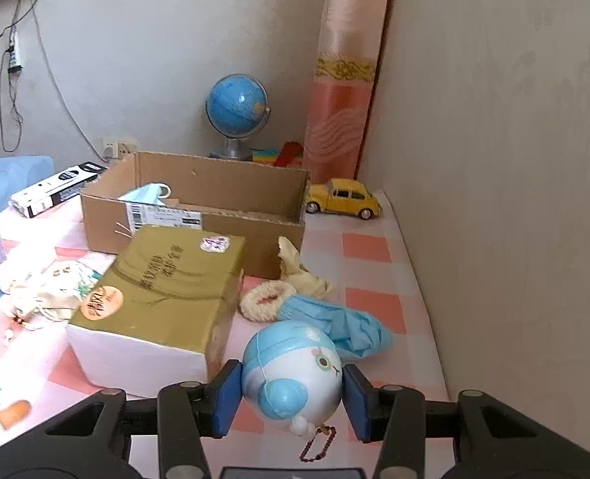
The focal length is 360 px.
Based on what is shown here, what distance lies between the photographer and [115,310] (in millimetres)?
202

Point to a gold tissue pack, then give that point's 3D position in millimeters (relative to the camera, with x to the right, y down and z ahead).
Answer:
(164,303), at (-82, 39, 215)

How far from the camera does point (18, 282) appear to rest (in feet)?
0.797

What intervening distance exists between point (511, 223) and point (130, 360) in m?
0.265

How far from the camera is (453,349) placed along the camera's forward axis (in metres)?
0.267

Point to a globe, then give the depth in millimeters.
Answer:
(237, 109), 1080 millimeters

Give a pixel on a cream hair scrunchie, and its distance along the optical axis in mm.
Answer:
[264,303], 292 mm

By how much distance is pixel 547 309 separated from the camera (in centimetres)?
16.4

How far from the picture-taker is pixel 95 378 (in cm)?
20.8

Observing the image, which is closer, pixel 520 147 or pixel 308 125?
pixel 520 147

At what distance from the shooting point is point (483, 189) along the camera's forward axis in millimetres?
269

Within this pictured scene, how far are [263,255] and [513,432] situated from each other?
0.280 m

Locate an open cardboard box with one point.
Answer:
(249, 238)

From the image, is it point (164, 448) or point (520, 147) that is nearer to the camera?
point (164, 448)

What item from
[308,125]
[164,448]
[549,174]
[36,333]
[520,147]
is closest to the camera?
[164,448]

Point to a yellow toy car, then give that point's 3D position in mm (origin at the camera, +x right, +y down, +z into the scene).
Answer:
(344, 196), at (67, -58, 485)

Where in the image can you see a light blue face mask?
[145,194]

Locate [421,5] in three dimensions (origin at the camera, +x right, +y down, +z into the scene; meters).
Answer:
(0.209, -0.403, 0.491)

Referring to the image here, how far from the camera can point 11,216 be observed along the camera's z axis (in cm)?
40.4

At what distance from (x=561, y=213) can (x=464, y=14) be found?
0.955 ft

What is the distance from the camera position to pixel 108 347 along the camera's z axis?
19.1 centimetres

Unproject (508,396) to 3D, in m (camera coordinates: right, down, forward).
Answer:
(0.132, 0.092, 0.179)

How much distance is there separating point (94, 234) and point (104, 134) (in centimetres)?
123.5
